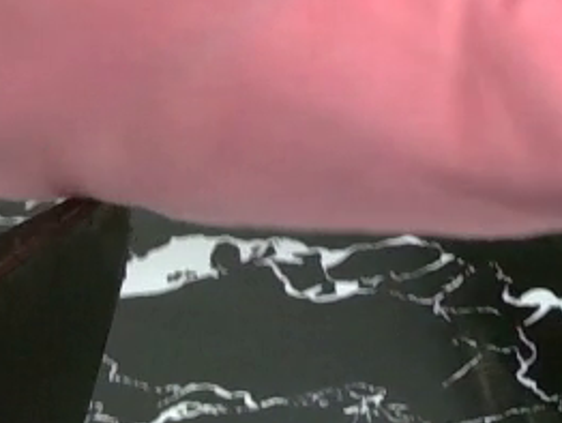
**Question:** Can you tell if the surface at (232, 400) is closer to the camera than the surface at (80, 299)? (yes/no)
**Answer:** no

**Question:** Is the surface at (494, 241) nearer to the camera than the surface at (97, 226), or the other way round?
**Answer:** the surface at (97, 226)

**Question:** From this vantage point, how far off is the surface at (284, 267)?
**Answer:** approx. 20.3 cm

